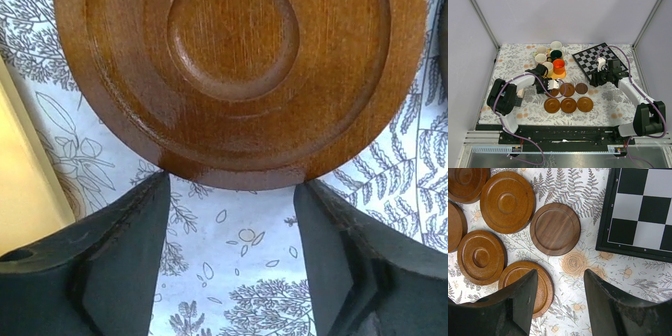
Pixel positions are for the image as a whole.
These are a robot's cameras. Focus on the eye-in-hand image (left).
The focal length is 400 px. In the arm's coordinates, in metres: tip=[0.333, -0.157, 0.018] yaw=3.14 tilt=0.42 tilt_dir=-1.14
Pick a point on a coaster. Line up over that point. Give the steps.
Coaster: at (233, 41)
Spot straight below the gripper: (241, 178)
Offset right in the picture ≈ 0.000 m
Offset up in the picture ≈ 0.056 m
Picture right, in the arm's axes = (cos(yaw), sin(yaw)) = (cos(3.14), sin(3.14)) = (-1.000, 0.002)
Picture up, in the arm's axes = (-sin(yaw), cos(yaw)) = (-0.002, -1.000)
Move = offset right * picture right + offset up * picture up = 0.000 * (-1.000, 0.002) + 0.056 * (-0.002, -1.000) = (0.000, -0.056) m
Goal = tip + move = (0.333, -0.157) + (0.000, -0.056) = (0.333, -0.213) m
Distance to move = sqrt(0.000^2 + (-0.056)^2) = 0.056 m
Lined up before moving (within 0.02 m)? 0.056 >= 0.02, so no
